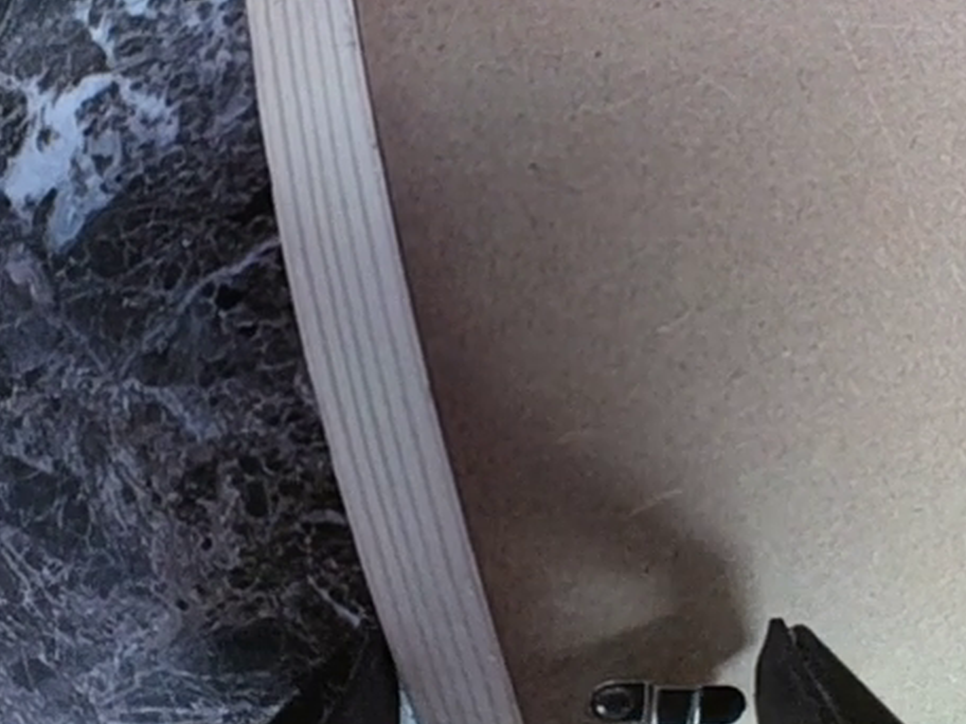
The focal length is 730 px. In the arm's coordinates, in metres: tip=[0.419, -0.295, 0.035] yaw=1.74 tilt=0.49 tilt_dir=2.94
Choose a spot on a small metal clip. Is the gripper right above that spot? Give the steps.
Small metal clip: pixel (657, 706)
Going straight down, the gripper lands at: (567, 643)
Offset right in the picture ≈ 0.013 m
Offset up in the picture ≈ -0.009 m
Picture right, in the arm's axes = (cos(yaw), sin(yaw)) = (cos(1.74), sin(1.74)) = (-0.168, 0.986)
Picture up, in the arm's axes = (-sin(yaw), cos(yaw)) = (-0.986, -0.168)
Move = offset right × picture right + offset up × picture up = 0.013 × (-0.168, 0.986) + (-0.009) × (-0.986, -0.168) = (0.007, 0.014) m
Goal = tip + move = (0.419, -0.295) + (0.007, 0.014) = (0.426, -0.281) m
Distance to move = √(0.007² + 0.014²) = 0.016 m
Lined up (within 0.02 m)? 0.016 < 0.02, so yes
